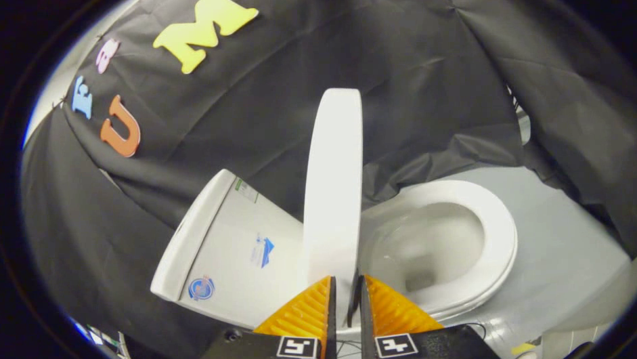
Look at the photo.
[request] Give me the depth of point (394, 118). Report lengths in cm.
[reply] Estimated at 95.2 cm.
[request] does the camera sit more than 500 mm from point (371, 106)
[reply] yep
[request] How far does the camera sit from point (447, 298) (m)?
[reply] The camera is 0.269 m from point (447, 298).
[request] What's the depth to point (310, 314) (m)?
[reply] It's 0.089 m away.
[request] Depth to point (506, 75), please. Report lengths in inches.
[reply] About 19.9 in.
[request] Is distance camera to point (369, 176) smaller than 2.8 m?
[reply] yep
